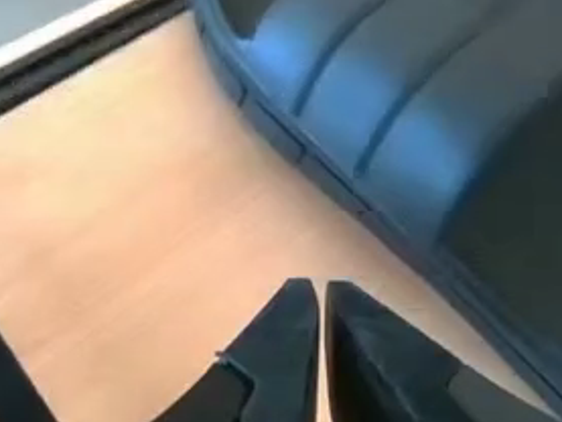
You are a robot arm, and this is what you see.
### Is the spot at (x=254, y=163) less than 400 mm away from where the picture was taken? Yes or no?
yes

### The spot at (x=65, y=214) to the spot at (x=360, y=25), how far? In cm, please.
11.5

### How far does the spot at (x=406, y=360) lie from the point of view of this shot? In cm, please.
7.6

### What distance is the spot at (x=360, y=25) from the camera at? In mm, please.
197

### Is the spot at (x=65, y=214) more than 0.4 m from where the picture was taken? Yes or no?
no

